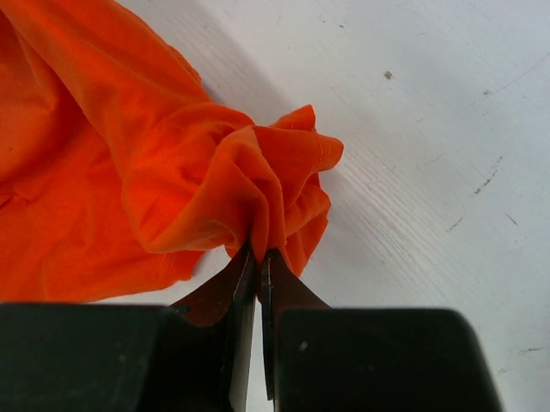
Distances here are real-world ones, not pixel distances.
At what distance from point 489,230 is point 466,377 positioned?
0.867 feet

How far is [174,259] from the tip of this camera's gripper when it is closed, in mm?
157

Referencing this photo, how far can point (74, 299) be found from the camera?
282 millimetres

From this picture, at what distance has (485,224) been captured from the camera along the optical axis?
9.94 inches

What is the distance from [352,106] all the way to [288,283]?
0.213 meters

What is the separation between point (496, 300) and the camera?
251 mm

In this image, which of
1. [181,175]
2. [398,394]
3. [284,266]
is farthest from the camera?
[181,175]

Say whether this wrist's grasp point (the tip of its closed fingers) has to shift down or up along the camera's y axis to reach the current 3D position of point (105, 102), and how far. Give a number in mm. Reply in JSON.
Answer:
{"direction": "up", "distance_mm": 74}

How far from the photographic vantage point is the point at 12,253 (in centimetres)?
29.0

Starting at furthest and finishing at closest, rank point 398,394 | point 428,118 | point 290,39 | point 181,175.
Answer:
point 290,39 > point 428,118 > point 181,175 > point 398,394

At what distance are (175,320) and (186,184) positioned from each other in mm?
145

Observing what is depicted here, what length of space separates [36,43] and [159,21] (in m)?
0.153

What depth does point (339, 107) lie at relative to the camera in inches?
10.73

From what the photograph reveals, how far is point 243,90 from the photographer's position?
0.288m

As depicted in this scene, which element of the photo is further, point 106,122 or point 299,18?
point 299,18

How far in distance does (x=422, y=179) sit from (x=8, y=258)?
355 millimetres

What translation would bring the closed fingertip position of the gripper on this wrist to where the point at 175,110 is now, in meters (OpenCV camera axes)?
(-0.051, -0.075, 0.045)

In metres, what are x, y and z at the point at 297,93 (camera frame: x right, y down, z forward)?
(0.019, -0.098, 0.279)

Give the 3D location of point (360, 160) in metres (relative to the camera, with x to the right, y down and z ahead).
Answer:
(0.068, -0.040, 0.270)

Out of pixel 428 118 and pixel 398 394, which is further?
pixel 428 118

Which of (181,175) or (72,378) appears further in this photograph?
(181,175)

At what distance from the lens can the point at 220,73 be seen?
292 mm

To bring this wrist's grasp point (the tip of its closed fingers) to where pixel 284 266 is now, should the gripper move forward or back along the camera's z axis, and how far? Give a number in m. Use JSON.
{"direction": "back", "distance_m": 0.038}

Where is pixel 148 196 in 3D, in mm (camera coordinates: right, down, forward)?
(-66, -8, 175)

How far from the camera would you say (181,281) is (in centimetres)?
29.9

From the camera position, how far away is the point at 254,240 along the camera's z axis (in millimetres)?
133

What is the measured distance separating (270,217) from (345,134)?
0.164 m
